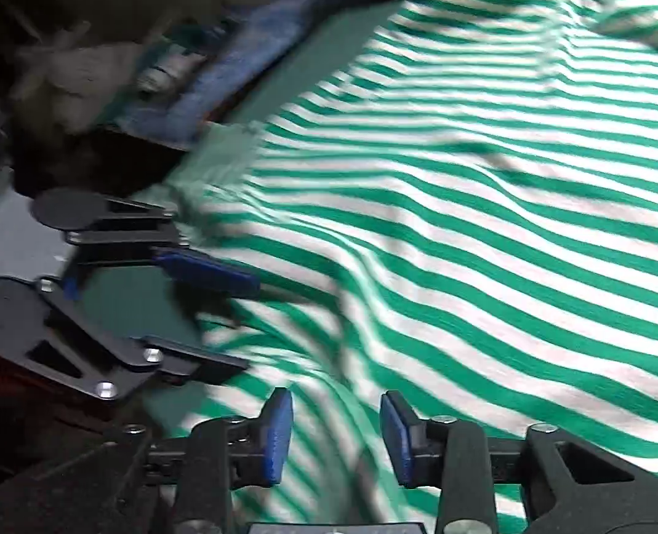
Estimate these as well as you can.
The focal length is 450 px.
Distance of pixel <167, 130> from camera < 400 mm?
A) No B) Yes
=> A
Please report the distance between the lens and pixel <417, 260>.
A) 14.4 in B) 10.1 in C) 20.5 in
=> B
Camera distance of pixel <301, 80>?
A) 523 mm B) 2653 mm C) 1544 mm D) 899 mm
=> A
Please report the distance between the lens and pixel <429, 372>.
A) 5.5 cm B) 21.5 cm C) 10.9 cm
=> B
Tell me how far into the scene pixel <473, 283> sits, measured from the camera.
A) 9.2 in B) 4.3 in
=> A
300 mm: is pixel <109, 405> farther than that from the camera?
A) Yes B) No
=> B
